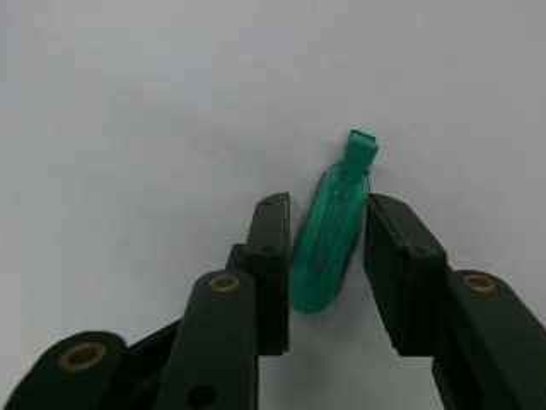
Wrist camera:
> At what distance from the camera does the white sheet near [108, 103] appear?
It's about 11.3 cm away.
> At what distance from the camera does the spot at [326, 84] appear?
It's about 10.7 cm away.
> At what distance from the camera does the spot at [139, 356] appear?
It's about 6.2 cm away.
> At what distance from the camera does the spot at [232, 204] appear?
It's about 11.3 cm away.
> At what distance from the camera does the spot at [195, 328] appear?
It's about 5.9 cm away.
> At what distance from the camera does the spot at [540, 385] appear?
It's about 4.5 cm away.
